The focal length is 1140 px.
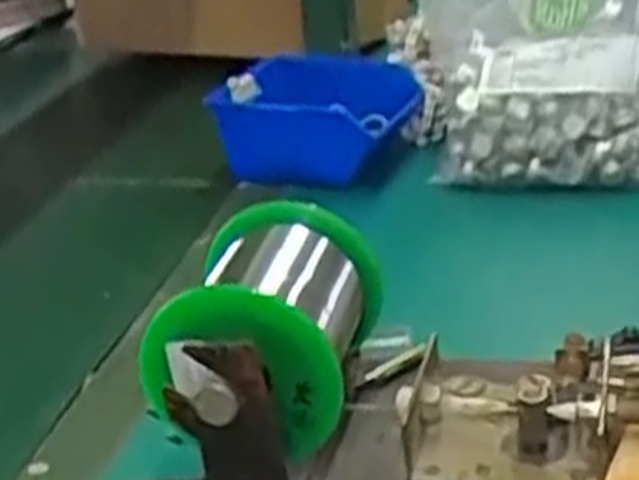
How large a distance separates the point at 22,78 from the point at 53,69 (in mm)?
40

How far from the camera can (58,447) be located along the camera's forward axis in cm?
54.8

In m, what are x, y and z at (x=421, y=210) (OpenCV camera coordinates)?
(0.072, -0.021, 0.815)

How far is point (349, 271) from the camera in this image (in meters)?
0.418

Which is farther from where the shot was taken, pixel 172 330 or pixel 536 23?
pixel 536 23

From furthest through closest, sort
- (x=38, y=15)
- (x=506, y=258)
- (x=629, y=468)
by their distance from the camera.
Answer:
(x=38, y=15)
(x=506, y=258)
(x=629, y=468)

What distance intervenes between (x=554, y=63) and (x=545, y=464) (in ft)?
1.748

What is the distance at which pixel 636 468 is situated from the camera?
0.367 metres

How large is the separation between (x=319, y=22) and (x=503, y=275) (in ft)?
1.145

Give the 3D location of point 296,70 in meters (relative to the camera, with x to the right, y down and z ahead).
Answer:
(-0.018, -0.131, 0.893)

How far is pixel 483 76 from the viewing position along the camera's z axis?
36.00 inches

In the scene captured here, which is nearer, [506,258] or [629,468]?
[629,468]

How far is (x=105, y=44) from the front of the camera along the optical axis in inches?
48.33

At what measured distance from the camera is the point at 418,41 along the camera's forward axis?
91.2 centimetres

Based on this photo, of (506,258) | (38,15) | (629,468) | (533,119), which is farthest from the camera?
(38,15)

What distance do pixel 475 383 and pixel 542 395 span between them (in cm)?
4.1

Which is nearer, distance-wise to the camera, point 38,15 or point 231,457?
point 231,457

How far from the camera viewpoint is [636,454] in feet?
1.226

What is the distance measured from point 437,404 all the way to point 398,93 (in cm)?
49.0

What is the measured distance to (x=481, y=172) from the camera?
2.503ft

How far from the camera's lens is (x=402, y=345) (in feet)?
1.495

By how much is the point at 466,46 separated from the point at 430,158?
0.401 ft

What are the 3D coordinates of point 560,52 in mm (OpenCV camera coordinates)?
(175, -135, 838)
